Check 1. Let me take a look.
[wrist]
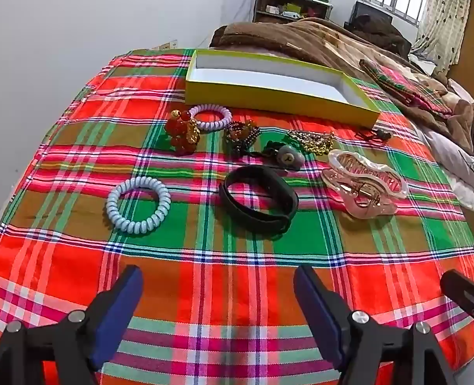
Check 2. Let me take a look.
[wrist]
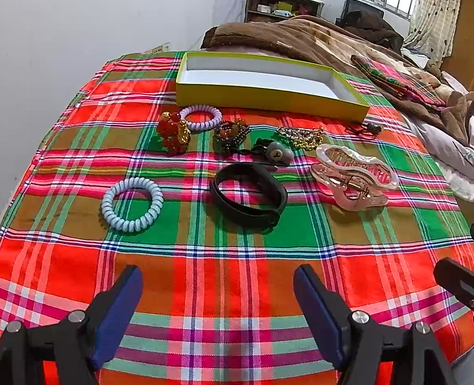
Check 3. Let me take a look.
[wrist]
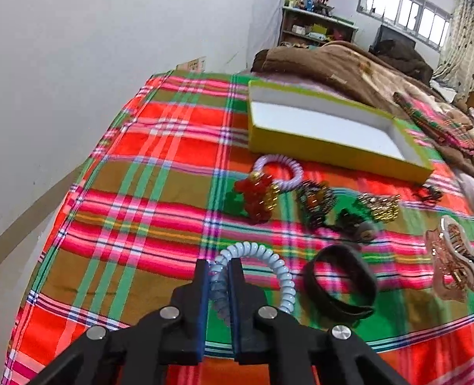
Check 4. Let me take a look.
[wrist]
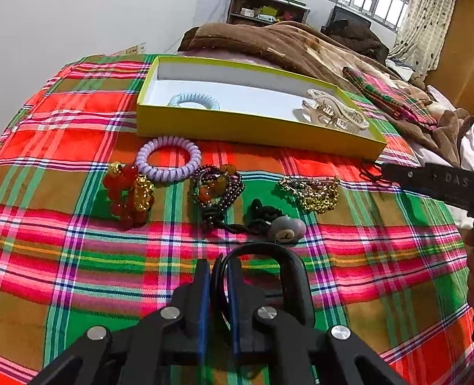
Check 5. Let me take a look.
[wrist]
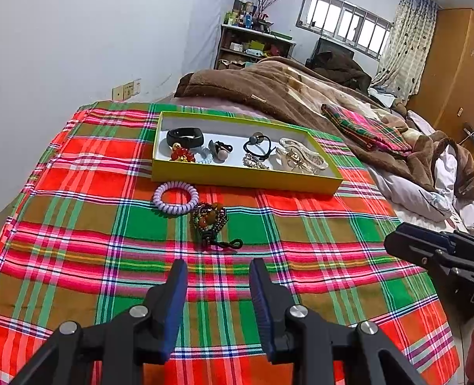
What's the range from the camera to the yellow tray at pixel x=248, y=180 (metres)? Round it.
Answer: 0.31
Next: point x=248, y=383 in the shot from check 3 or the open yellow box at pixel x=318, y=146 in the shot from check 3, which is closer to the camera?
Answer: point x=248, y=383 in the shot from check 3
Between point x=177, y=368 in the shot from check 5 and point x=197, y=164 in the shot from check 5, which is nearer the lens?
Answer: point x=177, y=368 in the shot from check 5
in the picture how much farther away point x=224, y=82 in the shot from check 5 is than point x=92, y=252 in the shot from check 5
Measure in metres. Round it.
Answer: 0.41
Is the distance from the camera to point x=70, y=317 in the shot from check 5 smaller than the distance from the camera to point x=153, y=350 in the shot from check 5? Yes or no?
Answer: no
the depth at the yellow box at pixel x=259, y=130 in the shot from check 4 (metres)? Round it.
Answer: 0.21
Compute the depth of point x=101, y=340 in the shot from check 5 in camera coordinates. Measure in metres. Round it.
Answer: 0.06
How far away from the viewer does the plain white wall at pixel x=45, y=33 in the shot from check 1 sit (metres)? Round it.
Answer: 0.47
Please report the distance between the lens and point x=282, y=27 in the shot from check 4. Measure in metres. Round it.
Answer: 0.89
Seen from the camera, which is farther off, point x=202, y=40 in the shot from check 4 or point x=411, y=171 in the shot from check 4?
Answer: point x=202, y=40 in the shot from check 4
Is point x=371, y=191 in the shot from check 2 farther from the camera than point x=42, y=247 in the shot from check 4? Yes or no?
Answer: yes
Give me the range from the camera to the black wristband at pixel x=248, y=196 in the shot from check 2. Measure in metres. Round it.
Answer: 0.21
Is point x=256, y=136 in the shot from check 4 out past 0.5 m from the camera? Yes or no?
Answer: no
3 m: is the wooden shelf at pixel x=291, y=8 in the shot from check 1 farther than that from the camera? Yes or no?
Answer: no
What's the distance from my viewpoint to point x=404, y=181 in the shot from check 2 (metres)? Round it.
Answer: 0.25
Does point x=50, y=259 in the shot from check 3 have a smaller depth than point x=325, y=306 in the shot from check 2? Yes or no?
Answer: no
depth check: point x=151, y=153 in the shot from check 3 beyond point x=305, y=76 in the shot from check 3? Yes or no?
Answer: no
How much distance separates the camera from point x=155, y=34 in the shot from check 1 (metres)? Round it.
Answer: 1.00
